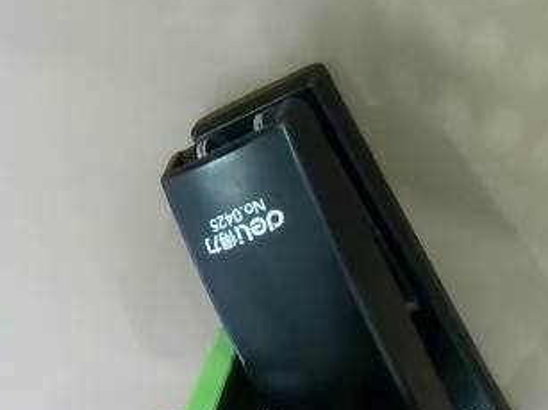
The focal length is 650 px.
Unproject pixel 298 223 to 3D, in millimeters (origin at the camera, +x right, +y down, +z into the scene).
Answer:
(4, 3, 109)

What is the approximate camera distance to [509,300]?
0.15m

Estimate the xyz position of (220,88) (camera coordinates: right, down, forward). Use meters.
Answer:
(-0.012, -0.026, 0.142)

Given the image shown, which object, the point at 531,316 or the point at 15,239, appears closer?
the point at 531,316

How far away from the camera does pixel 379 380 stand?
0.368 feet

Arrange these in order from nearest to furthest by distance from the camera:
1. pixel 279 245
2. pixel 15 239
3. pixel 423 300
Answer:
pixel 279 245
pixel 423 300
pixel 15 239

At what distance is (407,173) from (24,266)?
0.374 ft

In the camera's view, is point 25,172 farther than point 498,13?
Yes

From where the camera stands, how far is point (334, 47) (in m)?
0.13

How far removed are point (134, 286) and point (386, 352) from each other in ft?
0.28

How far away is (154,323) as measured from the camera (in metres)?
0.18

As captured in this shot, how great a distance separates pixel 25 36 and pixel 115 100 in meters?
0.03

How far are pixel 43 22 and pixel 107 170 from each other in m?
0.04

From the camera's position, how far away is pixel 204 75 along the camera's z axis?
0.14 meters

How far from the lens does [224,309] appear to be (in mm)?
117

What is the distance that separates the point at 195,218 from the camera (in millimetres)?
115

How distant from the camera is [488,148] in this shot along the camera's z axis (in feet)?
0.44

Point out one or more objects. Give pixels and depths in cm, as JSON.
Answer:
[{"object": "stapler", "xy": [332, 311], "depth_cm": 11.1}]
